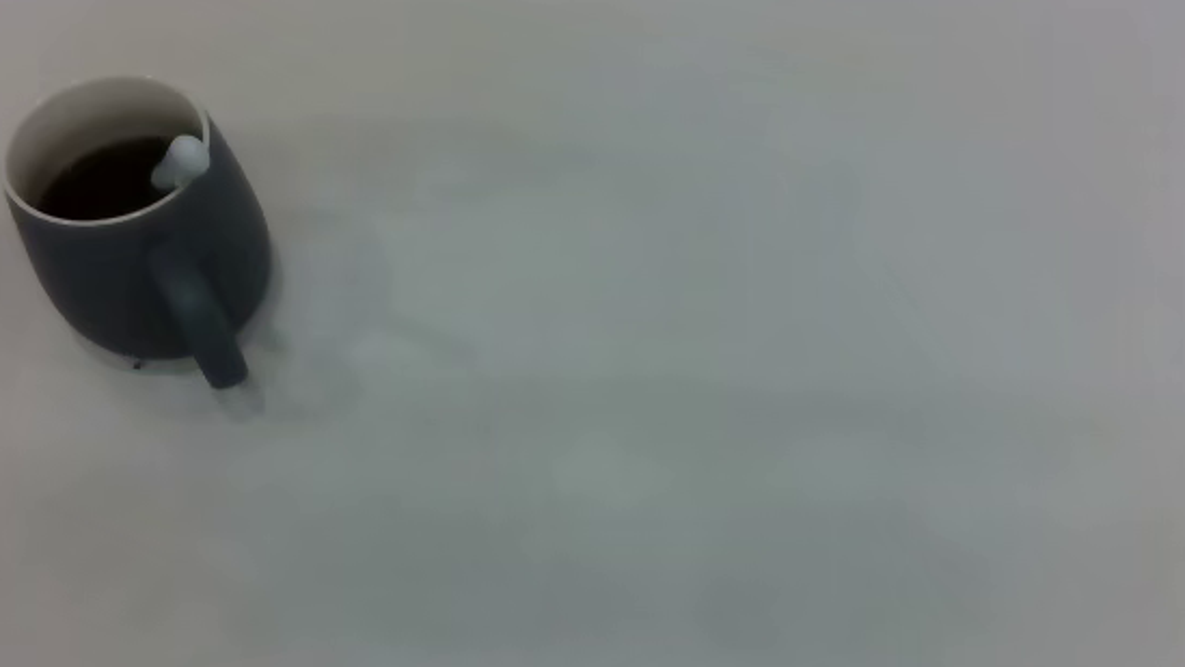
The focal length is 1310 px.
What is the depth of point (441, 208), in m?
0.600
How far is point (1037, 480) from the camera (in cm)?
53.3
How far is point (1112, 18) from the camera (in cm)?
66.4
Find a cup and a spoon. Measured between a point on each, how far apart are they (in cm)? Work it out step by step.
Cup: pixel (124, 238), depth ~ 49.9 cm
Spoon: pixel (182, 162), depth ~ 50.5 cm
Offset across the image ~ 3.6 cm
Depth offset = 50.5 - 49.9 = 0.6 cm
Total distance = sqrt(offset across the image**2 + depth offset**2) = sqrt(3.6**2 + 0.6**2) = 3.6 cm
